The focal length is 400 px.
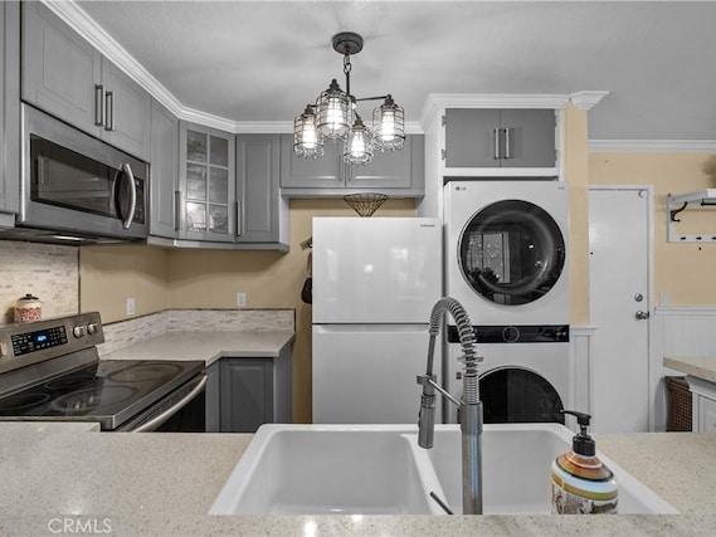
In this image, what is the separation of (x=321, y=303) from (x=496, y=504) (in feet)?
4.54

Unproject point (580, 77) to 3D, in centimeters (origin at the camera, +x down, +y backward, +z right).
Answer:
(-101, -215, 118)

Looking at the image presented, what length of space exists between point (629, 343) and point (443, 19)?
2946 mm

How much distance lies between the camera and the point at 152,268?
2.88 m

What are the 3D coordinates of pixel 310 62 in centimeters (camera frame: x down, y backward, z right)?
(-101, -196, -23)

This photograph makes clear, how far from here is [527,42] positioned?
1.82 m

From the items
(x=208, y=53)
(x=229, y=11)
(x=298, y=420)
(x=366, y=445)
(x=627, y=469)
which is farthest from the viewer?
(x=298, y=420)

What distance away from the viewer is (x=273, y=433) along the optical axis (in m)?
1.01

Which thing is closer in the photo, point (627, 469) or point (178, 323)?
point (627, 469)

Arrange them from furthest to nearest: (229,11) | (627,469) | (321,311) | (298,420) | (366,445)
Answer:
(298,420) > (321,311) > (229,11) > (366,445) > (627,469)

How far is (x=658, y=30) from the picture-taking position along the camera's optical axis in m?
1.74

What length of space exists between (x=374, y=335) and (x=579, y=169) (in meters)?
1.56

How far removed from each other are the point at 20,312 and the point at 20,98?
2.87 ft

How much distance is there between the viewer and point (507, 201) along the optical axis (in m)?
2.19

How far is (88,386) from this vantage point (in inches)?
63.5

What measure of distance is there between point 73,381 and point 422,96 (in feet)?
7.46

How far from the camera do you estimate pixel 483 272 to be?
86.4 inches

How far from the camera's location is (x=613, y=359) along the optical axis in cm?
327

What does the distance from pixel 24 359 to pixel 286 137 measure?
1.96 meters

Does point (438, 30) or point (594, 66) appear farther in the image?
point (594, 66)

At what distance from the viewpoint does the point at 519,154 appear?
7.99ft

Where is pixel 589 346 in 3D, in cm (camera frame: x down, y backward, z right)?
(47, -243, 139)

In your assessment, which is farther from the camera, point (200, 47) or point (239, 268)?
point (239, 268)
